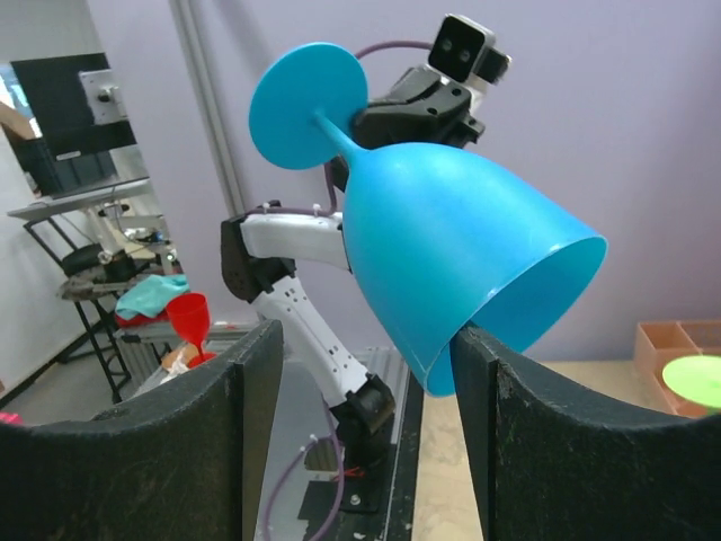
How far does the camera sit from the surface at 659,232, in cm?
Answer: 75.7
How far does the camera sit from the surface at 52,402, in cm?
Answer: 237.5
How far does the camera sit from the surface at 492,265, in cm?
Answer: 13.3
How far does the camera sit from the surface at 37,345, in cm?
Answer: 264.5
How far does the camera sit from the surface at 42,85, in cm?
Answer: 101.6
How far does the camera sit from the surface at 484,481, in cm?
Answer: 10.5
